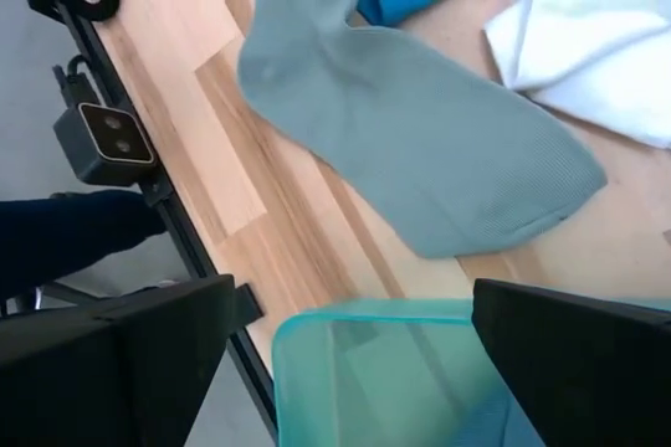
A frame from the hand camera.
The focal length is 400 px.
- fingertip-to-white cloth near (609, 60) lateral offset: 128mm right
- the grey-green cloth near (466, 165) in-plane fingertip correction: 66mm right and 12mm up
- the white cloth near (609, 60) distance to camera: 190mm
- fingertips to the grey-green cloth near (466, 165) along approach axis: 110mm
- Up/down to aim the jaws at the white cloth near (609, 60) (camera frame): Up
